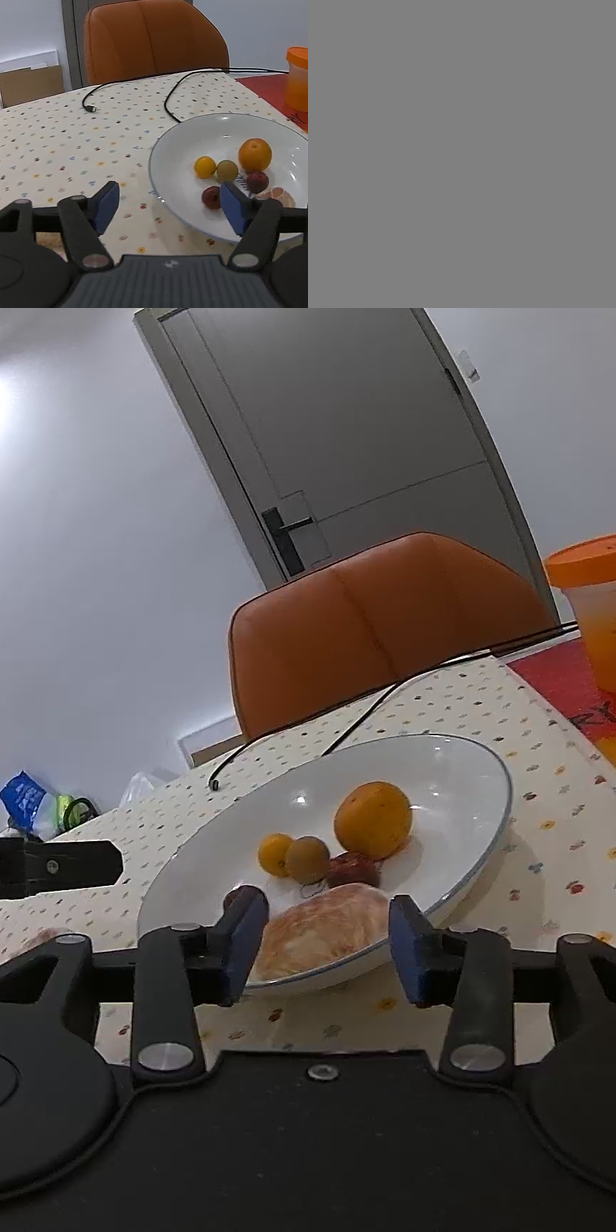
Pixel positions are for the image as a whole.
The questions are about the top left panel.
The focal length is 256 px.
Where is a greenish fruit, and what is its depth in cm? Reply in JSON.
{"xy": [227, 171], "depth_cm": 27.6}
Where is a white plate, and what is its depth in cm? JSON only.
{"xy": [304, 157], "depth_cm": 28.9}
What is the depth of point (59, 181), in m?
0.291
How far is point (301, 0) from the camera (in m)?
0.852
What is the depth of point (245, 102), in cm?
46.3
